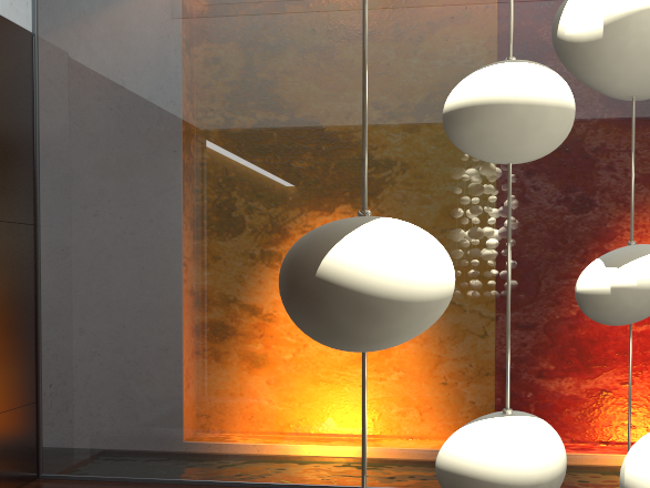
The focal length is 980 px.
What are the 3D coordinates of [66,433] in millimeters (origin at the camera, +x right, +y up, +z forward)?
(-1406, -1028, 5245)

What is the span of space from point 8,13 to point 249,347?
2109 millimetres

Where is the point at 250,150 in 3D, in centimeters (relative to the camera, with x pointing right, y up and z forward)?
(-39, 49, 515)

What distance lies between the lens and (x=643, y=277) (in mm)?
727

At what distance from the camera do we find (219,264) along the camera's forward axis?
5.16 m

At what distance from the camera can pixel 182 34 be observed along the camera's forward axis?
522 cm

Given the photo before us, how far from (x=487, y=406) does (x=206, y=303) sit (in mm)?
1547

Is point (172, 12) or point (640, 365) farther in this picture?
point (172, 12)

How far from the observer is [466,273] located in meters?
4.98

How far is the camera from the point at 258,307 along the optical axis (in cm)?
512

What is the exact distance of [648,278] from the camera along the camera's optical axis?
0.73m

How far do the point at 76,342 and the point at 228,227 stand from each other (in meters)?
1.04

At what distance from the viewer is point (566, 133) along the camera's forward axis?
1.94 ft

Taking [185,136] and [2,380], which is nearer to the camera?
[2,380]

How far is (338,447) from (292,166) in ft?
4.83

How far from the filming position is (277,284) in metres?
5.11

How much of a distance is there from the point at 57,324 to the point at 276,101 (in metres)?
1.68

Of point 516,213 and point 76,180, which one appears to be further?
point 76,180

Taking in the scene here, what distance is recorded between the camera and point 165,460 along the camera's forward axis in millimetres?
5166

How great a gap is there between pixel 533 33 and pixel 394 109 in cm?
76

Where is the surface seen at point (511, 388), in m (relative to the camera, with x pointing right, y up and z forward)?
(0.93, -0.73, 4.93)
